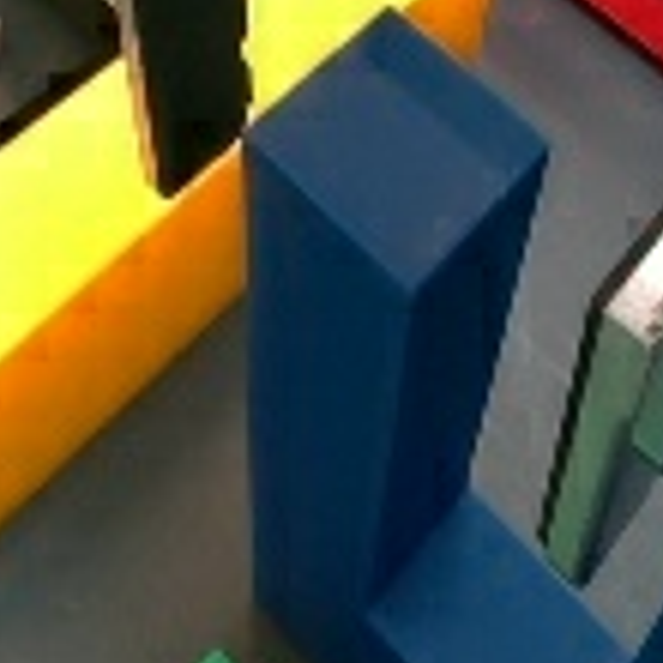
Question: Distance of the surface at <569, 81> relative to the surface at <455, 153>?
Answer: approx 179 mm

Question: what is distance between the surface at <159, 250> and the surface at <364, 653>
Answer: About 83 mm, straight-line.

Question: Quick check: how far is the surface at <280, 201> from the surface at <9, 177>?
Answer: Around 104 mm.

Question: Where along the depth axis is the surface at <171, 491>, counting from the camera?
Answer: 217 mm.

